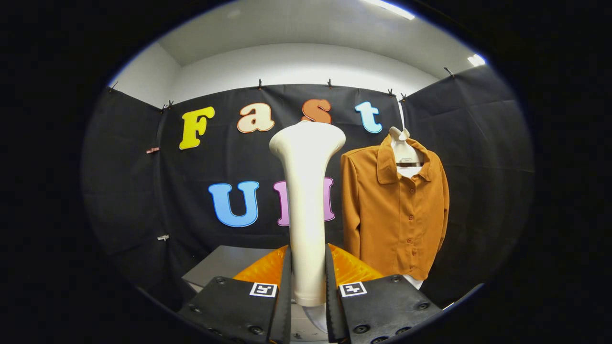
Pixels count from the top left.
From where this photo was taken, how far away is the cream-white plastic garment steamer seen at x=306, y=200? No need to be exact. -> about 13 centimeters
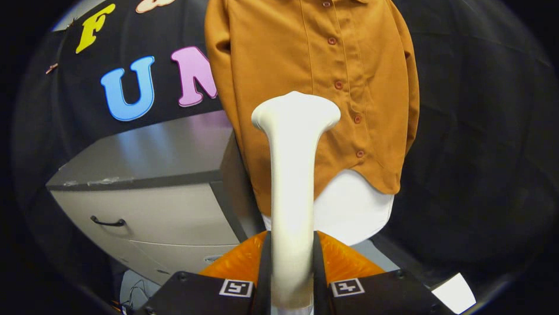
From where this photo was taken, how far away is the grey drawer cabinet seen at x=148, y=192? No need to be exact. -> about 22 centimeters
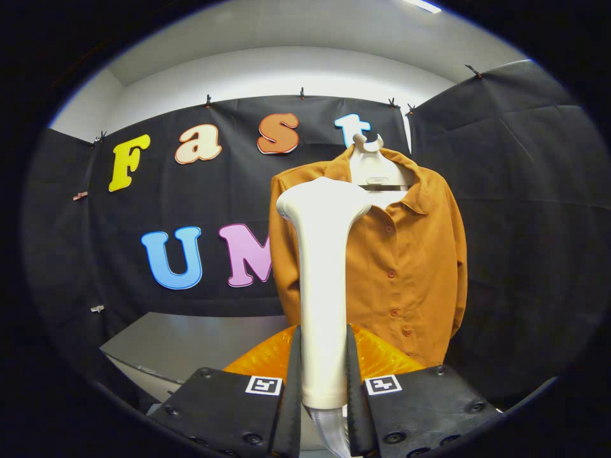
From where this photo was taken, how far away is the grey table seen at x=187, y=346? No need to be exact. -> about 35 centimeters
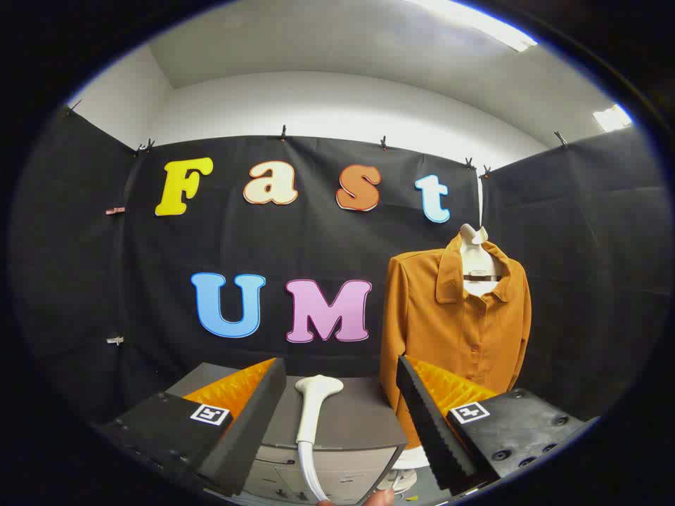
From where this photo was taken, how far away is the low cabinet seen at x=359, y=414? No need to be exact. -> about 38 centimeters
